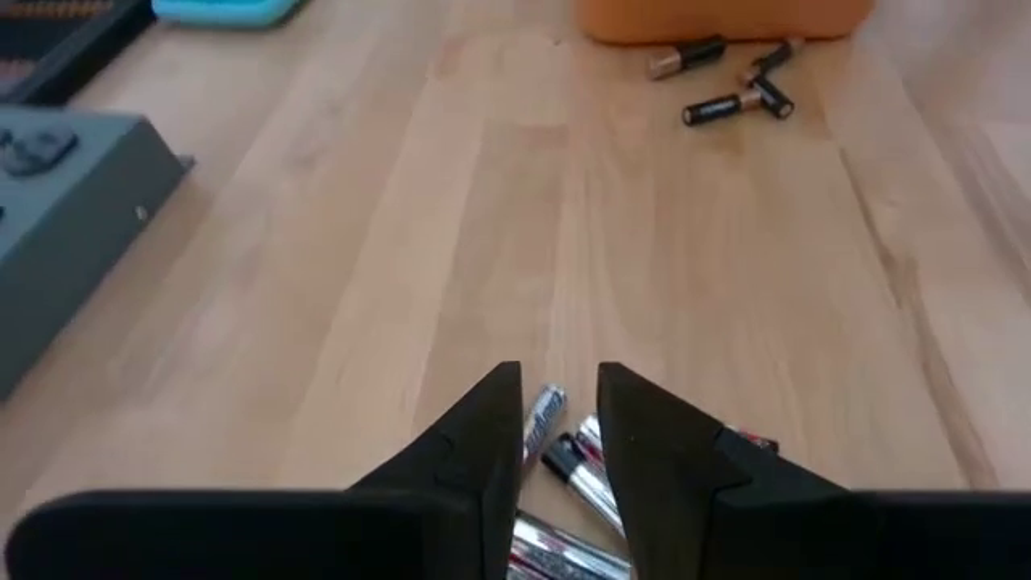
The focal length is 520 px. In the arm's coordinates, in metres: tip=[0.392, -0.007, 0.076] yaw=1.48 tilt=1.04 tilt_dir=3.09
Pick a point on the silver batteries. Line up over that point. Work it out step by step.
Silver batteries: pixel (590, 485)
Spot straight below the gripper: (570, 508)
Error right in the image ≈ 0.007 m
Error up in the image ≈ 0.005 m
Image right, in the arm's axes = (cos(yaw), sin(yaw)) = (cos(1.48), sin(1.48)) = (0.091, 0.996)
Image up, in the arm's axes = (-sin(yaw), cos(yaw)) = (-0.996, 0.091)
Move = error right * image right + error up * image up = 0.007 * (0.091, 0.996) + 0.005 * (-0.996, 0.091) = (-0.004, 0.007) m
New position = tip + move = (0.392, -0.007) + (-0.004, 0.007) = (0.388, 0.000) m
Length of the move = sqrt((-0.004)^2 + 0.007^2) = 0.008 m
Lined up already (within 0.02 m)? 0.008 < 0.02, so yes
